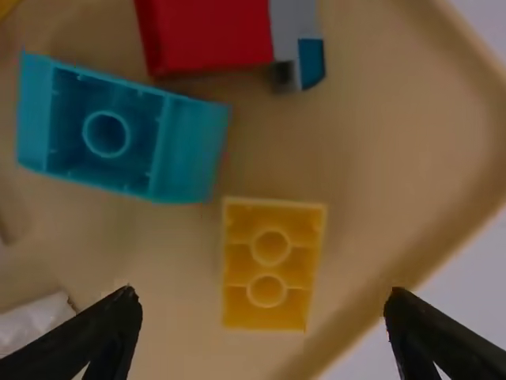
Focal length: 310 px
**Question:** Check whether the width of the upturned yellow block at pixel [270, 265] is under 8cm. Answer yes or no.
**Answer:** Yes

**Question:** Please report the distance between the lens and the upturned yellow block at pixel [270, 265]. Measure in centimetres. Digits only.
**Answer:** 10.1

